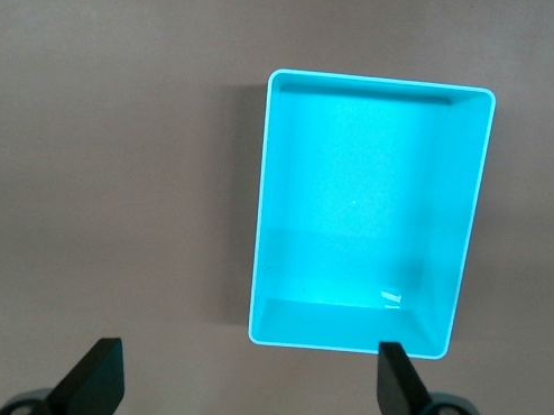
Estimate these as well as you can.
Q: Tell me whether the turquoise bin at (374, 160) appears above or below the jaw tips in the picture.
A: Above
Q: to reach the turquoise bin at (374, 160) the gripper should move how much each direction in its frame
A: Right: 128 mm; up: 53 mm; forward: 386 mm
